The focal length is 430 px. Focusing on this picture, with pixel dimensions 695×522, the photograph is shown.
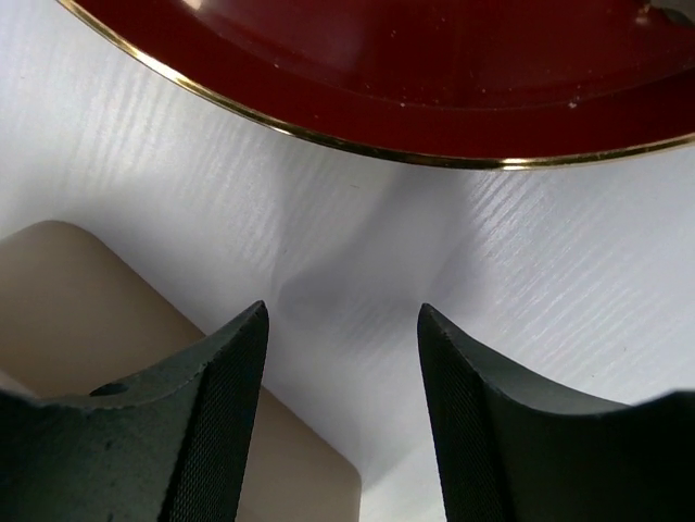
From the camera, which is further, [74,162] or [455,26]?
[74,162]

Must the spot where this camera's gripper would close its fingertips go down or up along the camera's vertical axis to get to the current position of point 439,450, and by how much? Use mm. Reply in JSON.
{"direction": "down", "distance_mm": 33}

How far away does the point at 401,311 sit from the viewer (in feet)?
0.504

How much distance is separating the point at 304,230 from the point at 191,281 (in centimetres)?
4.8

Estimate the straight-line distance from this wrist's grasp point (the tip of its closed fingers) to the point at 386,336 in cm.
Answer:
2.2

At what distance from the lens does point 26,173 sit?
0.143 metres

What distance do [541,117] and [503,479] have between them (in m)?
0.087

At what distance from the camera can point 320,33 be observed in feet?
0.364

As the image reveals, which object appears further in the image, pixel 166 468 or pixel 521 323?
pixel 521 323

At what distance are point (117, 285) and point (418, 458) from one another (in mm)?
142

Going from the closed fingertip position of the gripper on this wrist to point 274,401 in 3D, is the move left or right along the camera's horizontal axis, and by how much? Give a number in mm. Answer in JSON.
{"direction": "left", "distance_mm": 28}

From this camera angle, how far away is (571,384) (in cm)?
16.1

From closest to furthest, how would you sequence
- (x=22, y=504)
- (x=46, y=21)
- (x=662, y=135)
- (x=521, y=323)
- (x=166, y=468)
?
(x=22, y=504)
(x=166, y=468)
(x=662, y=135)
(x=46, y=21)
(x=521, y=323)

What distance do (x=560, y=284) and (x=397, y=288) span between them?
0.055m

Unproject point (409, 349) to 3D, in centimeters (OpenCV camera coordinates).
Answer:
(2.3, 3.4, 16.1)

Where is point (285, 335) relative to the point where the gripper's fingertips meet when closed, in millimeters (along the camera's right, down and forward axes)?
(-22, 11, 14)

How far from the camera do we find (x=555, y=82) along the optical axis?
111 millimetres

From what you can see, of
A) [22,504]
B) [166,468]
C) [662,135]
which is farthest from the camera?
[662,135]

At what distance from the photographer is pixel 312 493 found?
0.518 feet

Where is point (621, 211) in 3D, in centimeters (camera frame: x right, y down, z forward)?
(8.4, -1.5, 12.9)

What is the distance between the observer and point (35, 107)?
0.434 ft

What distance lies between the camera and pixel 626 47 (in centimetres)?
10.5

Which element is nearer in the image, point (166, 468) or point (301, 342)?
point (166, 468)

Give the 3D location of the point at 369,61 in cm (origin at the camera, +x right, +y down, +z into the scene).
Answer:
(0.5, -5.3, 11.3)

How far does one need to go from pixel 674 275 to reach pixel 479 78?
0.304 feet

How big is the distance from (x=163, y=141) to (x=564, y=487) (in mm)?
135

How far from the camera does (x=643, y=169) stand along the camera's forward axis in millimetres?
123
